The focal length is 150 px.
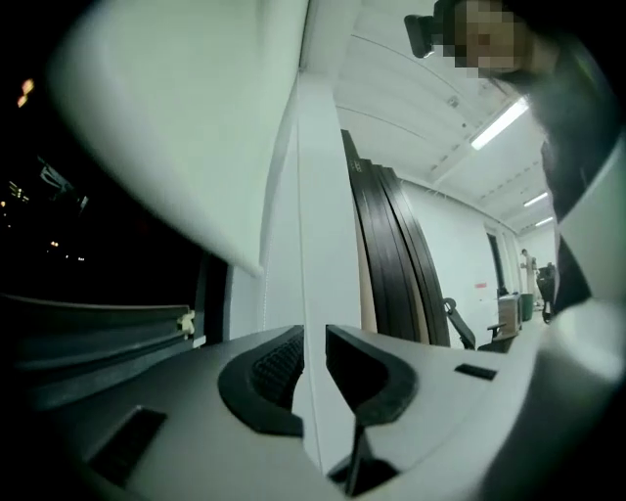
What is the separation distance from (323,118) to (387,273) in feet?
2.046

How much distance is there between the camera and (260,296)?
249 millimetres

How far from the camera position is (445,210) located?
6.903 ft

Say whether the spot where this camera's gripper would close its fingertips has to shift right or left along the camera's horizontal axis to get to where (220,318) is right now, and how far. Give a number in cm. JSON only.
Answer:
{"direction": "left", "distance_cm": 16.2}

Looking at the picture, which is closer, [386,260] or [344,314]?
[344,314]

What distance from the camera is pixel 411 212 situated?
2.028ft

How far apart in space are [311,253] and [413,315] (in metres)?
0.484

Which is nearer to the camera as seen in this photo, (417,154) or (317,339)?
(317,339)

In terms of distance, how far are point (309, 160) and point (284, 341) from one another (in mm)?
411

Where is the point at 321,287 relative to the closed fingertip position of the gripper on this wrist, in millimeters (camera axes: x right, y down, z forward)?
(3, 15, 166)

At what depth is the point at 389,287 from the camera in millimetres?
481

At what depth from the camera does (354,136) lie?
148.1 cm

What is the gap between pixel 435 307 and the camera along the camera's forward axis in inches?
19.77

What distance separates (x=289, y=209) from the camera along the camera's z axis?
0.308m

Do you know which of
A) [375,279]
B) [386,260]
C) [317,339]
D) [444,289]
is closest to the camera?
[317,339]

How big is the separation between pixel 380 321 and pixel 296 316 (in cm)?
23.5

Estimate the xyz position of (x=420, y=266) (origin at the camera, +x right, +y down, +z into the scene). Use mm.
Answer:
(438, 63, 542)

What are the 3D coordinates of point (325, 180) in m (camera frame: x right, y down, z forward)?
(0.024, -0.179, 0.350)

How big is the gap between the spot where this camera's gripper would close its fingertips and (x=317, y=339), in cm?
17.4

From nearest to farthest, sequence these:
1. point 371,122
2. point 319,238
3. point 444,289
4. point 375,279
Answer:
point 319,238 → point 375,279 → point 371,122 → point 444,289

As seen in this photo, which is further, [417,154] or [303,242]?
[417,154]

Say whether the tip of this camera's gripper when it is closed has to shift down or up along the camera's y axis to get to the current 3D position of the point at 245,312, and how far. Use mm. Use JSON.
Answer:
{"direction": "down", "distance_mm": 55}

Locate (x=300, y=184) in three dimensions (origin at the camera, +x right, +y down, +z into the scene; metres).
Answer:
(-0.035, -0.160, 0.333)

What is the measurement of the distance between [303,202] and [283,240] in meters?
0.102

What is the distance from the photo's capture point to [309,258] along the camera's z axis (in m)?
0.286

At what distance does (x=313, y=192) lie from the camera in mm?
332

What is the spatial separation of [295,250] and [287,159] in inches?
9.81
